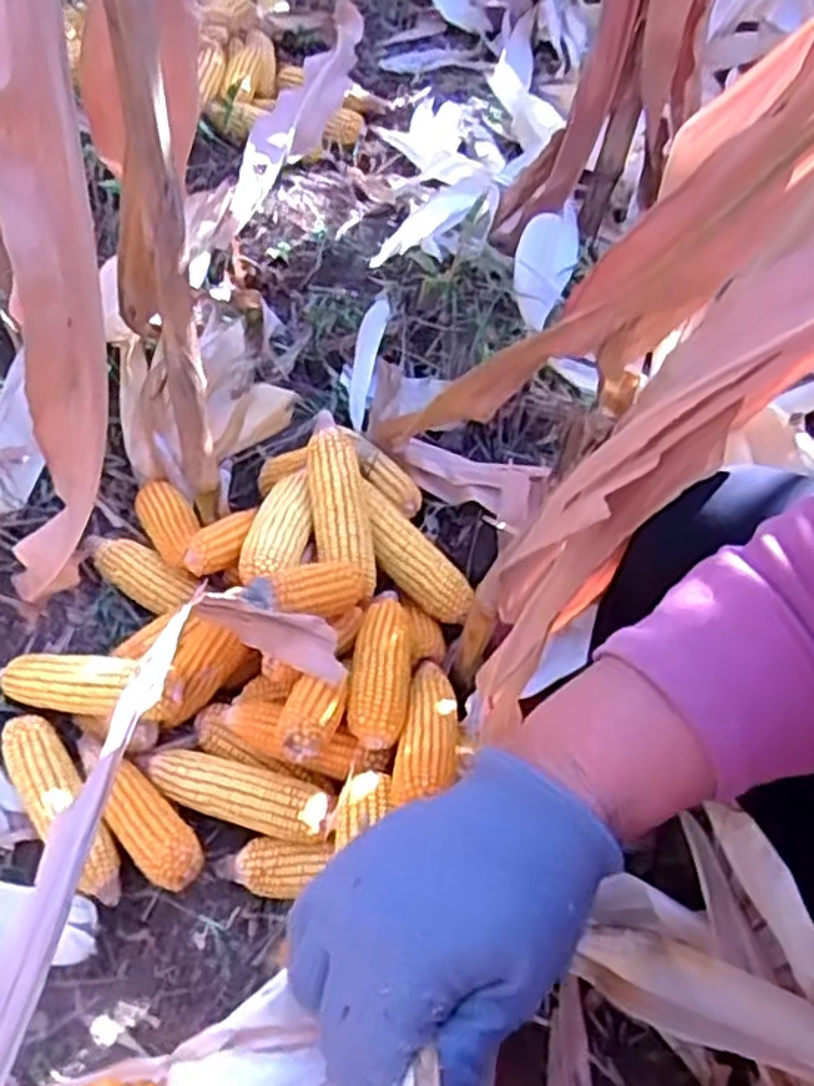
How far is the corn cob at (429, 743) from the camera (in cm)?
73.9
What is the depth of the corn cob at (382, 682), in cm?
76.9
